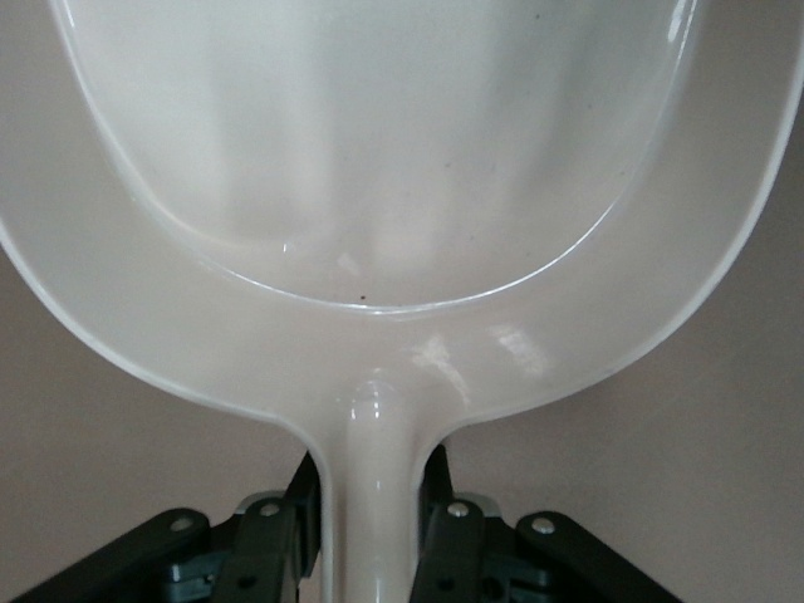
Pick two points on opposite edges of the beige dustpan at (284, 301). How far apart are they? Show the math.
Actual size ~ 18.1 cm
Edge pixels: (42, 301), (699, 302)
Size in the image = sqrt((699 - 42)**2 + (302 - 301)**2) = 657 px
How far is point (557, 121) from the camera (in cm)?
17.1
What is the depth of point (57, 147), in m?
0.155
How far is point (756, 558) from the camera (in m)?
0.217
